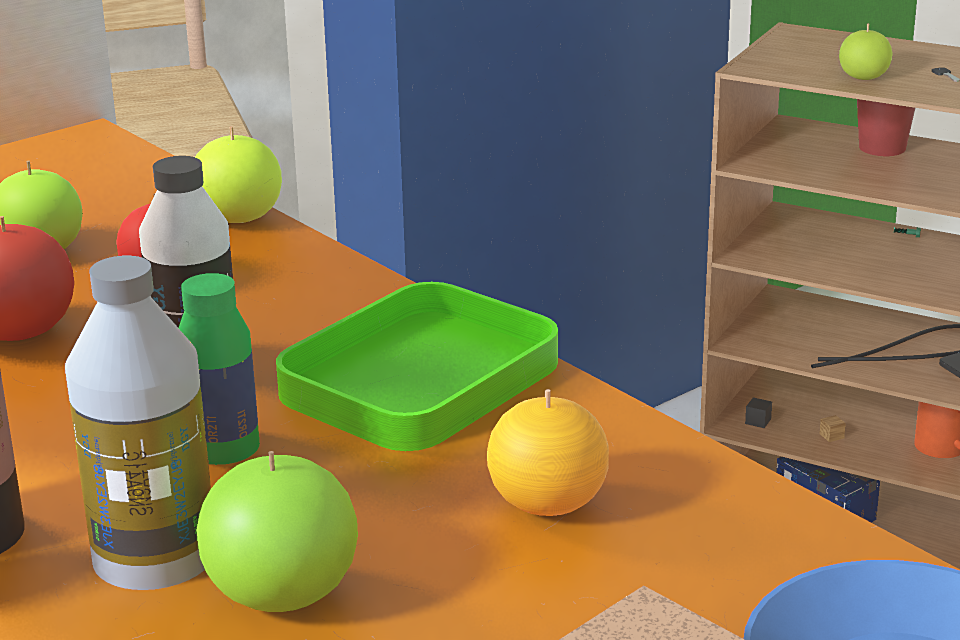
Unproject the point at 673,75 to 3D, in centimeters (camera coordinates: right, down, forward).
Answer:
(28.5, -36.0, 260.3)

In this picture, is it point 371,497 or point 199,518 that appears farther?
point 371,497

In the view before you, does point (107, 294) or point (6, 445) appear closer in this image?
point (107, 294)

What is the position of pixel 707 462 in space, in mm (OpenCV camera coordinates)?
(132, 83, 1023)

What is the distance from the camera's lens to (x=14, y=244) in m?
1.142

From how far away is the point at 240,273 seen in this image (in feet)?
4.149

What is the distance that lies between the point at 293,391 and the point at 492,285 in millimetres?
1437

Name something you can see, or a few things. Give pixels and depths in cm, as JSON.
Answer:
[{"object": "tray", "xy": [417, 365], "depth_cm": 112.9}]

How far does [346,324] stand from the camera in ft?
3.750

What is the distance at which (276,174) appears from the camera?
1.327 meters

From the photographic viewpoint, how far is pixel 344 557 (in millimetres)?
882

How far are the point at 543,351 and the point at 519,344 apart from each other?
0.046m

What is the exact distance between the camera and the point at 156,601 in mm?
911

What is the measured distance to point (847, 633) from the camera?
86.8cm

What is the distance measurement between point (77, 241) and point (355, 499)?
430mm

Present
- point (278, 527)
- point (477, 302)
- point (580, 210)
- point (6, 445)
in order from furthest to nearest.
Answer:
point (580, 210)
point (477, 302)
point (6, 445)
point (278, 527)

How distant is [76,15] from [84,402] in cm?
71.3

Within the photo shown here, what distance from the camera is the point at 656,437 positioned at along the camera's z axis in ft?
3.443
